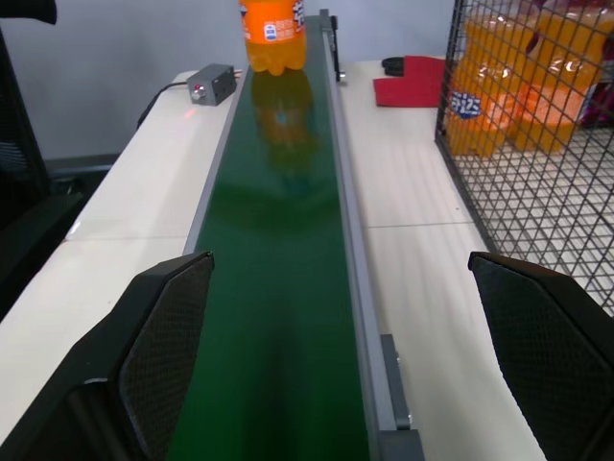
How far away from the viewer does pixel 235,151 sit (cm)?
29.4 centimeters
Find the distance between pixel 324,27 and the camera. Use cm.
48.7 centimeters
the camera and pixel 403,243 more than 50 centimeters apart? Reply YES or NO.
NO
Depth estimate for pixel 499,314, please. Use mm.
89 millimeters
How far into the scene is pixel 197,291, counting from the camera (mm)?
91 millimeters
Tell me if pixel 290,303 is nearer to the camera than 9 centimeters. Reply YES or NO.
NO
